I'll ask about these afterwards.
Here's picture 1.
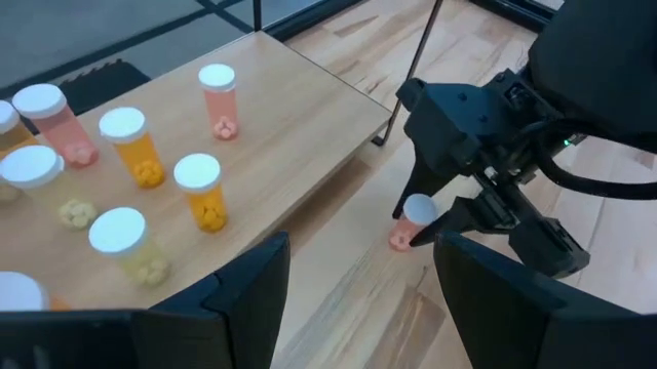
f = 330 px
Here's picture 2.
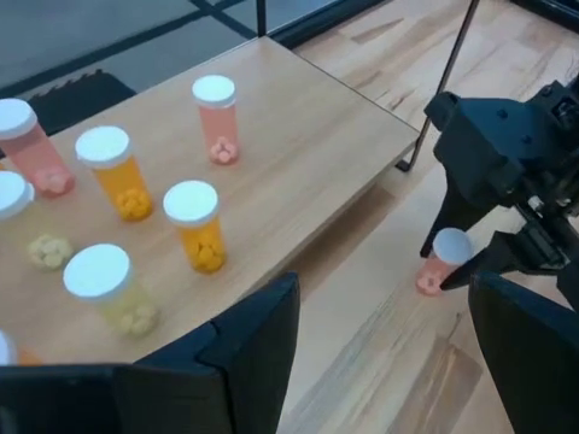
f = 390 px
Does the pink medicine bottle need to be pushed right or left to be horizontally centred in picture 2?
right
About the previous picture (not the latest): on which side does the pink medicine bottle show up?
left
